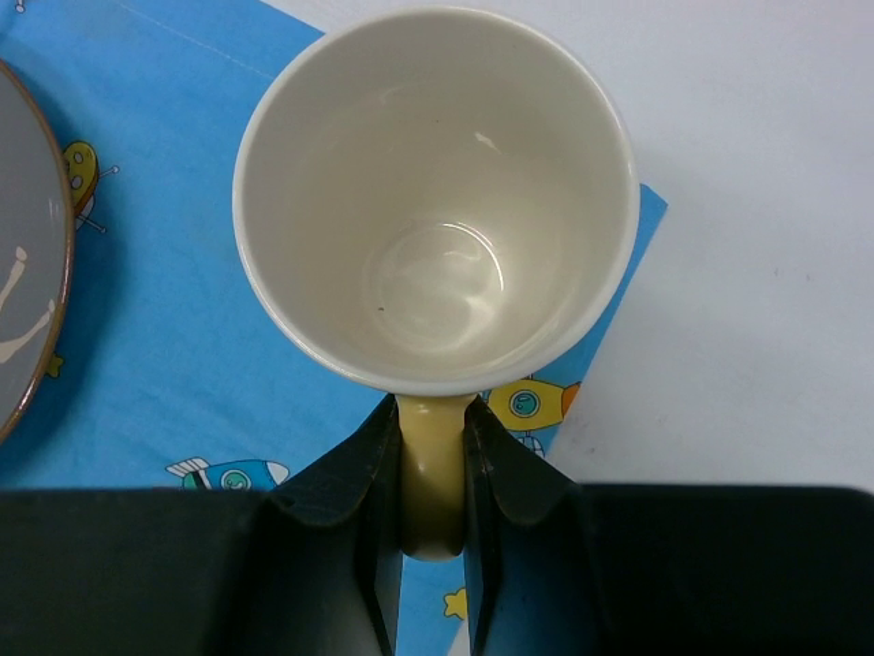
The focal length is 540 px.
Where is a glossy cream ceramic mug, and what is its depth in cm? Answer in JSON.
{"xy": [439, 201], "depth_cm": 14.8}
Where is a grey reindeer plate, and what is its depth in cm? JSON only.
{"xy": [34, 192], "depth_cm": 20.1}
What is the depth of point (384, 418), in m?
0.116
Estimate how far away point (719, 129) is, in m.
0.226
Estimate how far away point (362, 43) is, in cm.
11.3
